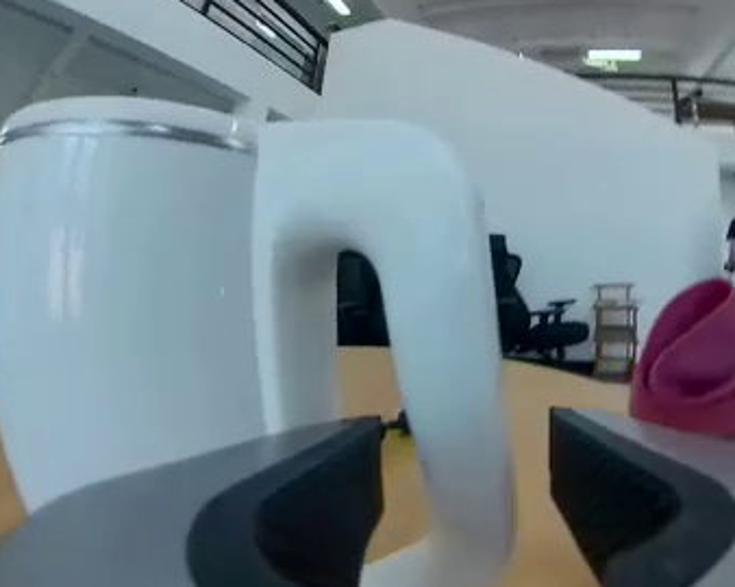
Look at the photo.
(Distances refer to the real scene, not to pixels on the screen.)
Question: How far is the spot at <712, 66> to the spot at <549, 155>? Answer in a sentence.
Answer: The distance from the spot at <712, 66> to the spot at <549, 155> is 5748 millimetres.

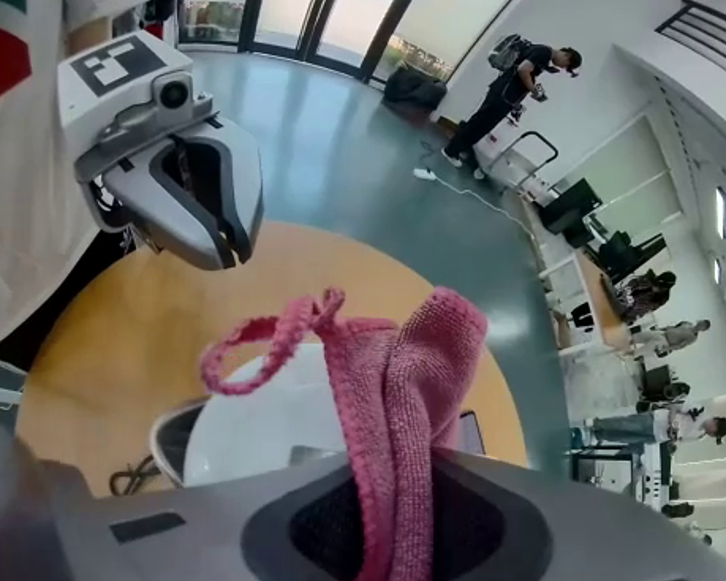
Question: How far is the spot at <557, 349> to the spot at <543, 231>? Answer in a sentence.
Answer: The distance from the spot at <557, 349> to the spot at <543, 231> is 2598 millimetres.

